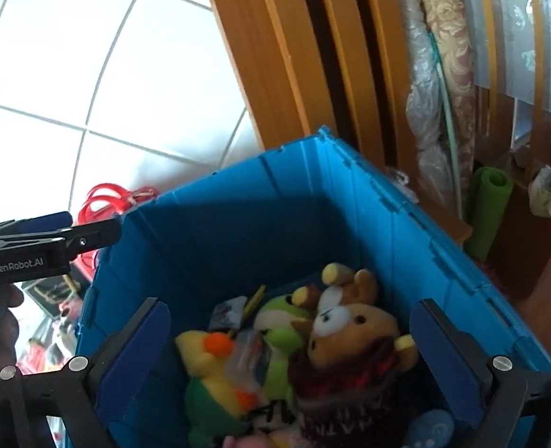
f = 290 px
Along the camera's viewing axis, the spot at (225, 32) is 57.5 centimetres out.
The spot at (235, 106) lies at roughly 79.3 centimetres from the camera.
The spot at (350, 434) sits 25.0 centimetres from the camera.
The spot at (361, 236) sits 42.1 centimetres from the camera.
